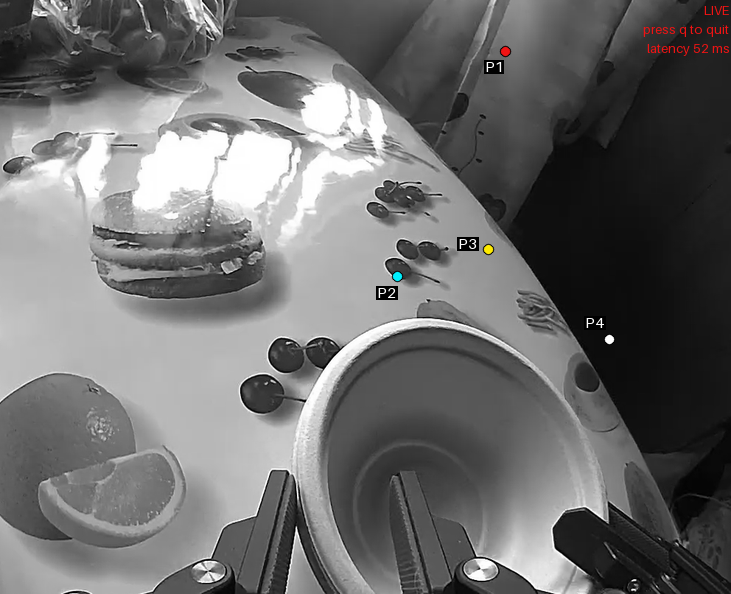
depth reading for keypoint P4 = 34.8 inches
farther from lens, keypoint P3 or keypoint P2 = Keypoint P3
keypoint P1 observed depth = 19.8 inches
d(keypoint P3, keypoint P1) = 12.7 inches
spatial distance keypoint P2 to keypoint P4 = 31.0 inches
